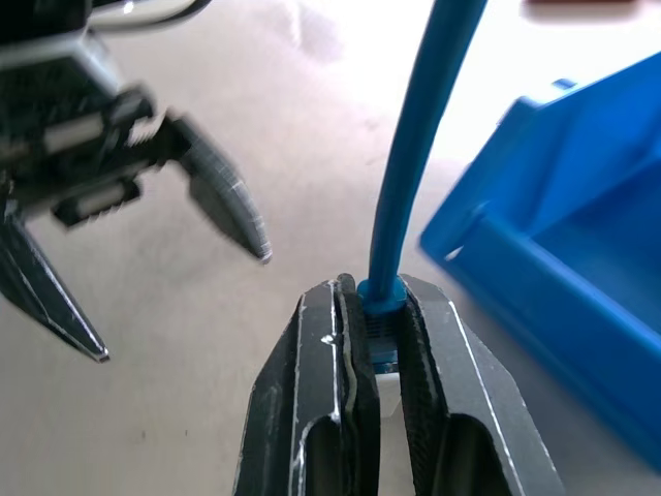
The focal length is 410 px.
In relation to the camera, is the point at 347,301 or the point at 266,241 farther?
the point at 266,241

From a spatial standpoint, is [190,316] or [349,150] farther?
[349,150]

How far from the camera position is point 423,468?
0.07 m

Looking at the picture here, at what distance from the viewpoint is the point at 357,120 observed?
0.28 meters

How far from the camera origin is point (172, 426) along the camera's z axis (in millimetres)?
156

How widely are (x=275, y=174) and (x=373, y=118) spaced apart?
83 mm

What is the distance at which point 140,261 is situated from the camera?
0.673ft

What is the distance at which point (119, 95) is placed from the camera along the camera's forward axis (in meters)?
0.16

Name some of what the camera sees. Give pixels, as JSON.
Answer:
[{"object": "thin bright-blue network cable", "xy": [412, 144]}]

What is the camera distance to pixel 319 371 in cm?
6.5

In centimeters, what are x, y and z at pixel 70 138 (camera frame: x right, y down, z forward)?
(-9.4, -4.0, 14.9)

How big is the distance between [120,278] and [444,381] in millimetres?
182

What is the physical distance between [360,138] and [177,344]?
0.548 feet

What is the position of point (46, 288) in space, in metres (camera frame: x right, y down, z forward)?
(-0.083, 0.012, 0.120)

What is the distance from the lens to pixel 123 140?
167mm

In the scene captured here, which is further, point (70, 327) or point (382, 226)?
point (70, 327)

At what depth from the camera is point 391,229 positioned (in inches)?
2.90
